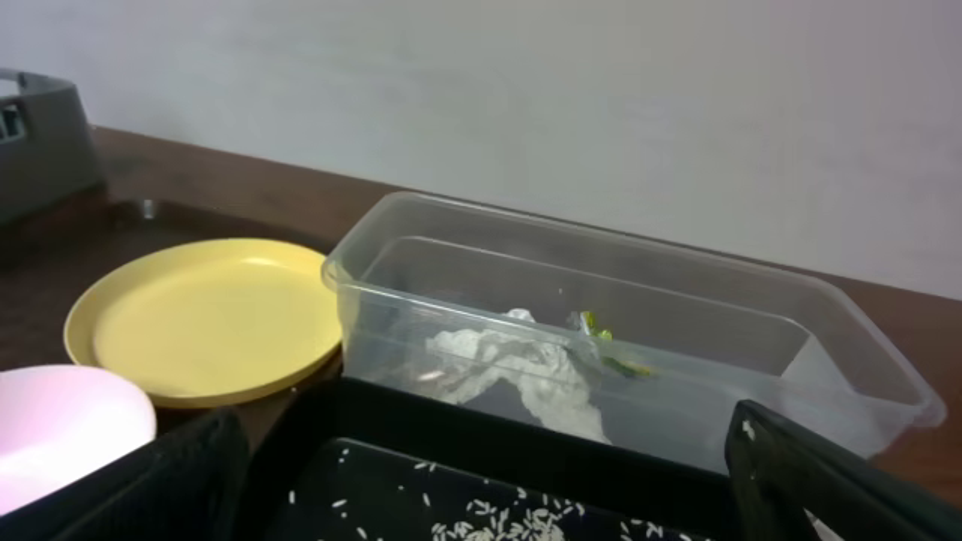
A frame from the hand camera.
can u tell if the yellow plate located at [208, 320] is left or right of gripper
Looks like left.
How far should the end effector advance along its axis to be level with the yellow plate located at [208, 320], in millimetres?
Around 232 mm forward.
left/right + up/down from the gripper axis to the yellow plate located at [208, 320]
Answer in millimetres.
Go 197 mm left and 110 mm down.
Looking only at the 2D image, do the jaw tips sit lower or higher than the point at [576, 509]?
The jaw tips are higher in the 2D image.
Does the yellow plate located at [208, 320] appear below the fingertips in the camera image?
No.
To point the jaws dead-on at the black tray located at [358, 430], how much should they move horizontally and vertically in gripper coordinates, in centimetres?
Move 6.9 cm left and 13.0 cm down.
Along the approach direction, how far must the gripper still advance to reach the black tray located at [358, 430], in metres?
0.144 m ahead.
